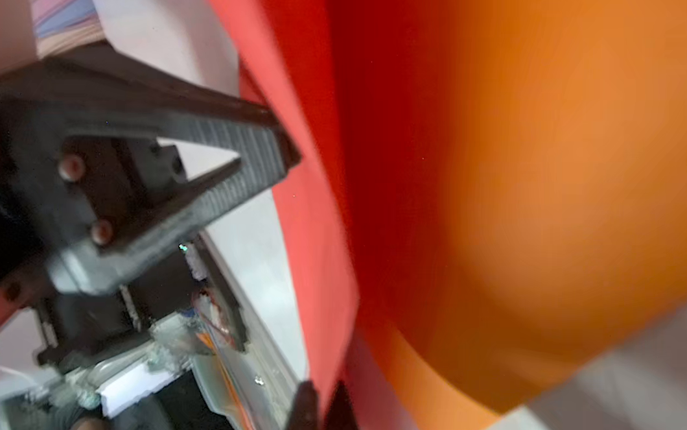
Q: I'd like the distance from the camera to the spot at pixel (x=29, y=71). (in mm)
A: 124 mm
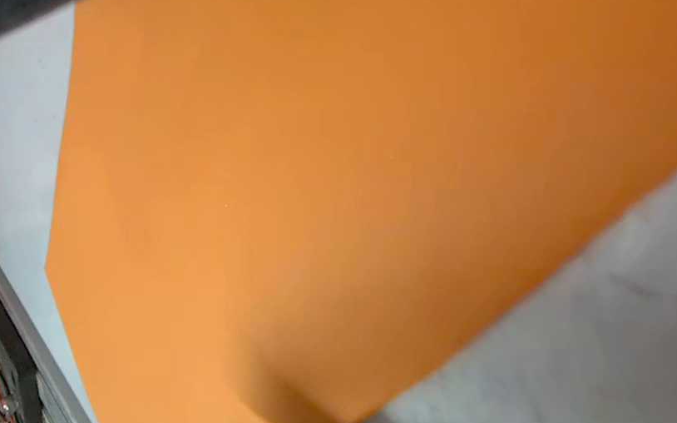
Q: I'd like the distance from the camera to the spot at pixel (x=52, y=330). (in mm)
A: 249 mm
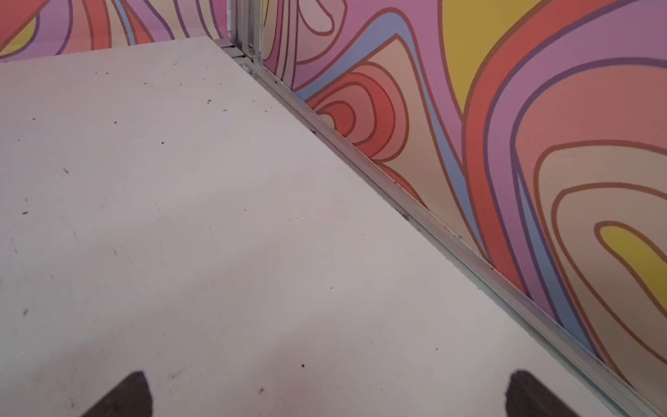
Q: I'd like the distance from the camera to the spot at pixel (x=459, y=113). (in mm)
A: 300 mm
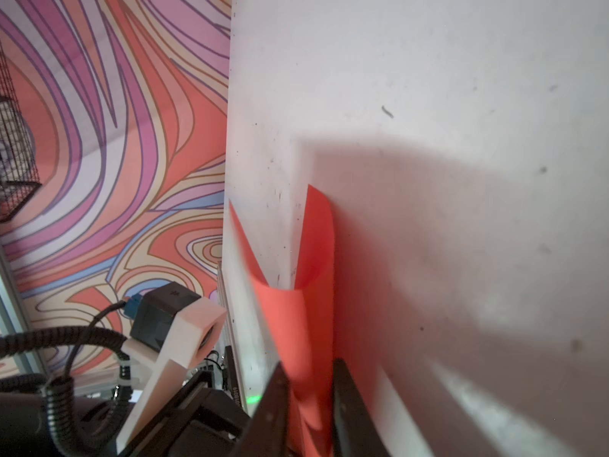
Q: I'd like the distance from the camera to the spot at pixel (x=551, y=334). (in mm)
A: 50 mm
